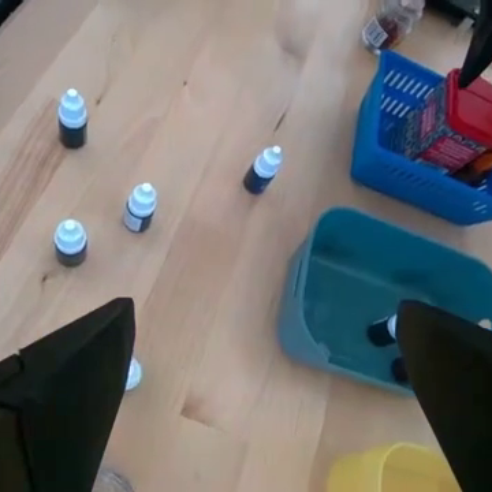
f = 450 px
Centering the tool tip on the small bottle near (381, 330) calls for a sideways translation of 10.0cm right.
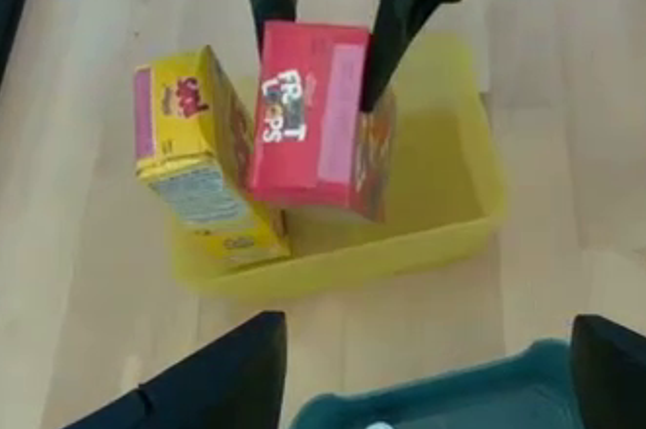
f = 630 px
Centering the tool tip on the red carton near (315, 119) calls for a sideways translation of 3.1cm left.
